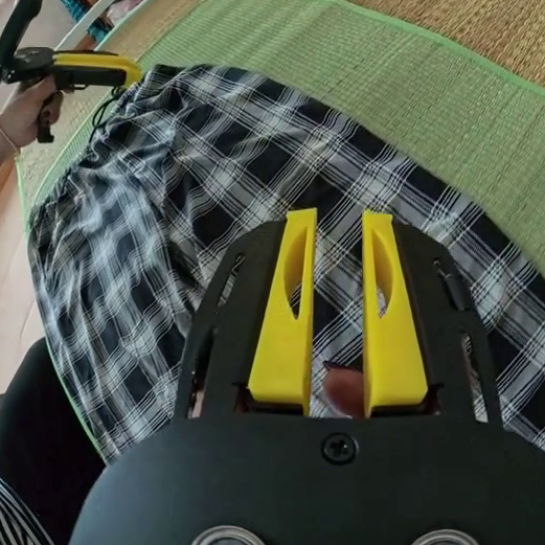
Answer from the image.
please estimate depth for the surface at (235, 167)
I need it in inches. 10.6 inches
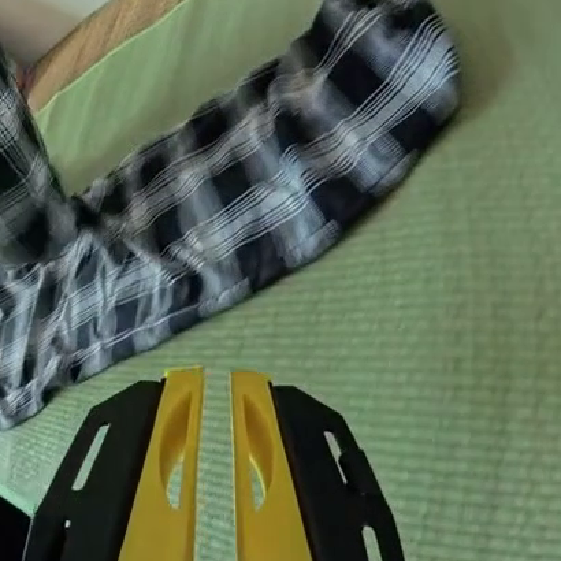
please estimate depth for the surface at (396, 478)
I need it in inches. 5.6 inches
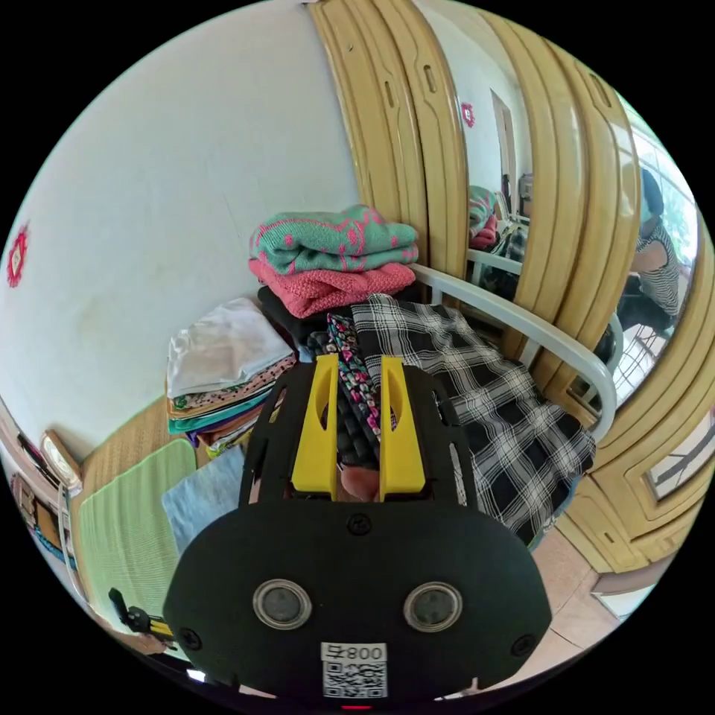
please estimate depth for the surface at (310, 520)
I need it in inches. 1.7 inches
